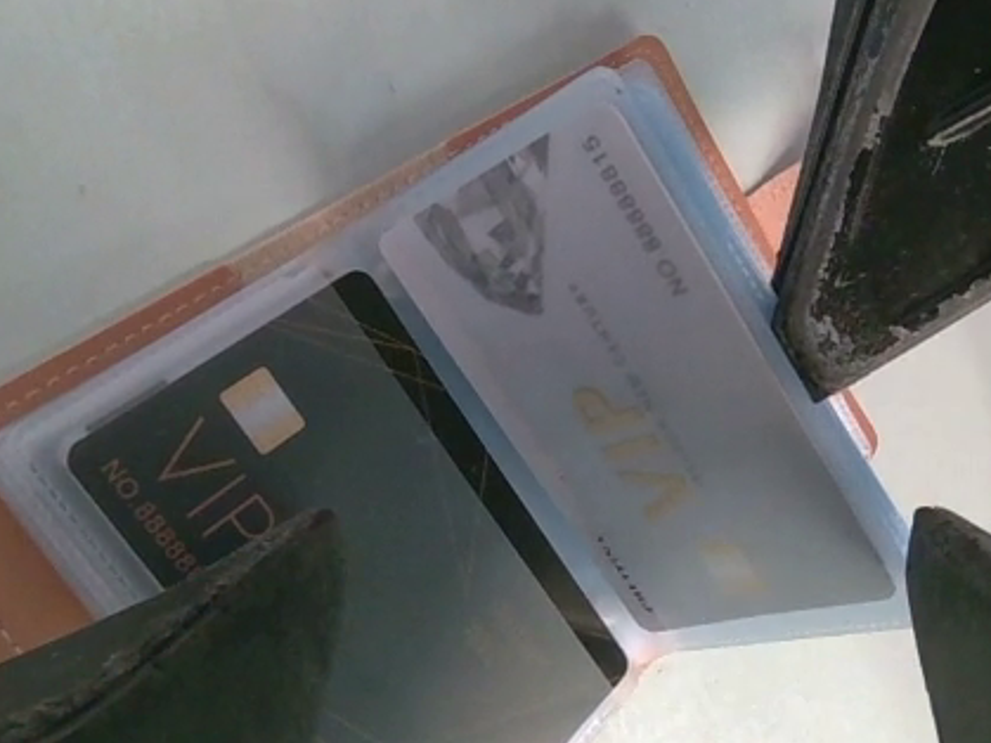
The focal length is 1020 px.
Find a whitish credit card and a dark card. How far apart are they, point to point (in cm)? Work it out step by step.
Whitish credit card: pixel (549, 263), depth ~ 15.0 cm
Dark card: pixel (313, 422), depth ~ 15.4 cm
Offset in the image plane ~ 4.3 cm
Depth offset = 15.4 - 15.0 = 0.4 cm
Total distance = sqrt(offset in the image plane**2 + depth offset**2) = sqrt(4.3**2 + 0.4**2) = 4.3 cm
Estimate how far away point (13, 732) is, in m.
0.073
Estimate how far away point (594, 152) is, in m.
0.137
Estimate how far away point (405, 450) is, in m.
0.162
